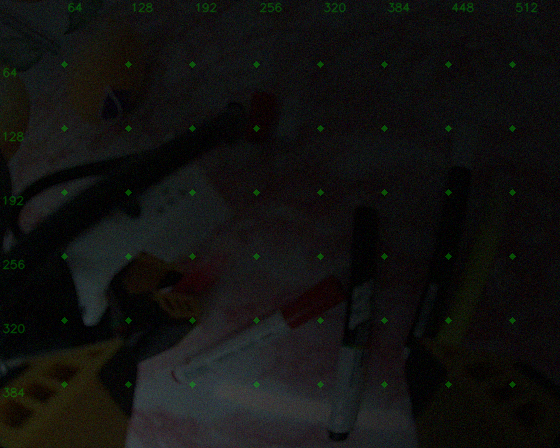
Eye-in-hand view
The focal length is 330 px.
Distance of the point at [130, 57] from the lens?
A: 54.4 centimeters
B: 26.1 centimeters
B
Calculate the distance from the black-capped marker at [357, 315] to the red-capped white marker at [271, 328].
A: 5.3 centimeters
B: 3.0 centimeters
A
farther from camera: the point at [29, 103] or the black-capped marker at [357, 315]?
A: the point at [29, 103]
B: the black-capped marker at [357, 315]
A
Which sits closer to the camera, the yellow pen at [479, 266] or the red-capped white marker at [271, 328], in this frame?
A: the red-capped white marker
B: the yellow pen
B
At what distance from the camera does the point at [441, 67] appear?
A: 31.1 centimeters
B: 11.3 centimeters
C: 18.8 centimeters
C
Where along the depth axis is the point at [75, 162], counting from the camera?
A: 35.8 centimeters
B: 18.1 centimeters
A
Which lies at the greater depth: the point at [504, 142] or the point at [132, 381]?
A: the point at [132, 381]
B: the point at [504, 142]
B
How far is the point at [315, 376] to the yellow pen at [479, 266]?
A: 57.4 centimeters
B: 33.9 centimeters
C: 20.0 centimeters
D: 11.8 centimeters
D
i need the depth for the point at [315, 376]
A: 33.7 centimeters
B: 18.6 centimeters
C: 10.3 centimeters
B
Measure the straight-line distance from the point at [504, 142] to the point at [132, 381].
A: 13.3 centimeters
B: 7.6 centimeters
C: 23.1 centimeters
C
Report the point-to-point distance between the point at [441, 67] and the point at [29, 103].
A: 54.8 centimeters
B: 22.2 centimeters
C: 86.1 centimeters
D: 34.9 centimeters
C
